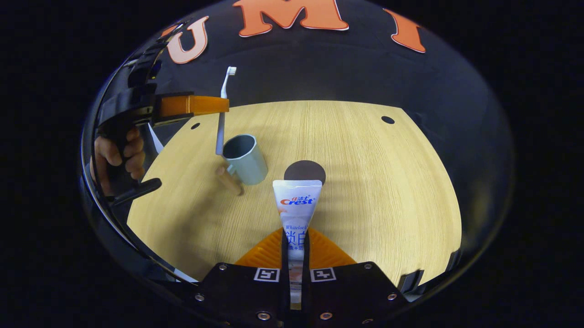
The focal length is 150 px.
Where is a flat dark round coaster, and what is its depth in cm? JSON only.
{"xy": [305, 171], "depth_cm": 33.2}
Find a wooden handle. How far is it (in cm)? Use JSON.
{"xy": [229, 181], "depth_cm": 27.5}
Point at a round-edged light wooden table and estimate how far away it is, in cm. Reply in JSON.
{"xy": [388, 192], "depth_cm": 26.3}
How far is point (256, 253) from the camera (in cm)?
9.2
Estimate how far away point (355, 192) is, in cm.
28.0
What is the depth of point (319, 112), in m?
0.497
